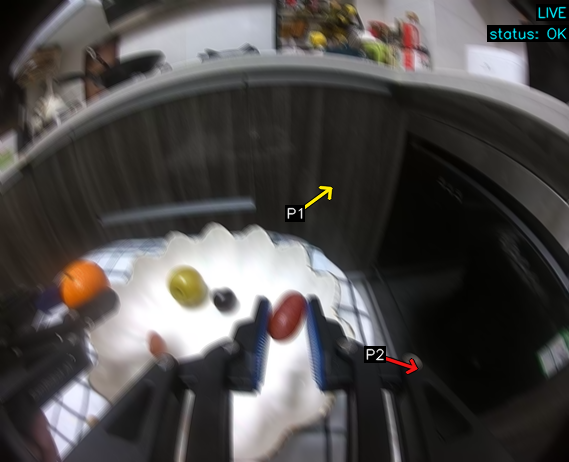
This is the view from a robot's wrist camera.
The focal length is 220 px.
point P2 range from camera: 5.6 centimetres.
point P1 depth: 59.5 centimetres.
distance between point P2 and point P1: 58.0 centimetres.
